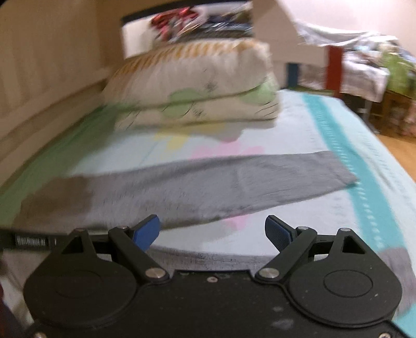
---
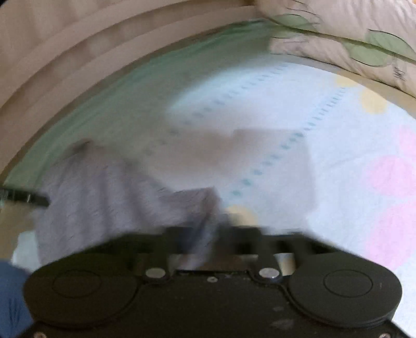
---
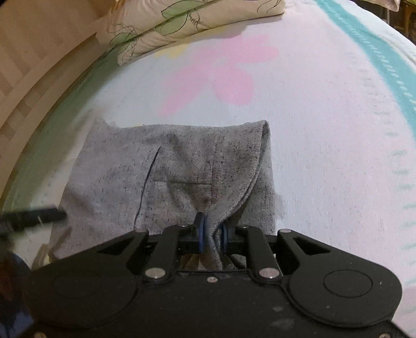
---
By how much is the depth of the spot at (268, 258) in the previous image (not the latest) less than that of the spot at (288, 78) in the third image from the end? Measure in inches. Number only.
33.3
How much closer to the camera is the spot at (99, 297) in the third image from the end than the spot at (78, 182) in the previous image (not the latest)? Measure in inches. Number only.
8.8
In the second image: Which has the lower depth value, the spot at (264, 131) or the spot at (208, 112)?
spot at (264, 131)
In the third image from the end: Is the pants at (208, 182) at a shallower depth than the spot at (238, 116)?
Yes.
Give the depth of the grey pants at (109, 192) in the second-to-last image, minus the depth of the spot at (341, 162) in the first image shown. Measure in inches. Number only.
-5.0
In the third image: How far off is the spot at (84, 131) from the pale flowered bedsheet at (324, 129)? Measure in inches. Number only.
18.2
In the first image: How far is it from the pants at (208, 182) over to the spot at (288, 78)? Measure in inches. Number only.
35.1
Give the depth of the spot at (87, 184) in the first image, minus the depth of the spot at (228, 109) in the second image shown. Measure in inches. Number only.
4.4
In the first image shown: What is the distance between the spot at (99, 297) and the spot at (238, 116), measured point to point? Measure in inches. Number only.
22.2
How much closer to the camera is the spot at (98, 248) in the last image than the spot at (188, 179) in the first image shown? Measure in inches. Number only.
12.4
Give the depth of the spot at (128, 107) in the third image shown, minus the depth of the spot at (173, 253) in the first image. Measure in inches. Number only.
3.4
